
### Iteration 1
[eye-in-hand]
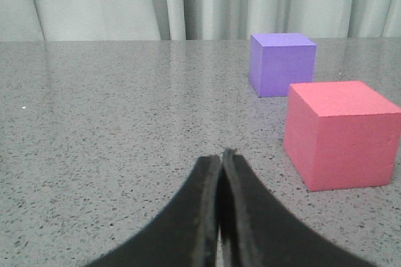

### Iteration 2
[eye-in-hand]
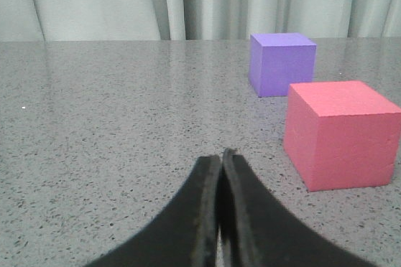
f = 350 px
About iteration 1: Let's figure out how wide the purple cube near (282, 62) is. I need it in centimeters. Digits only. 7.8
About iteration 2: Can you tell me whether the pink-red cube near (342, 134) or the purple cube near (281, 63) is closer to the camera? pink-red cube
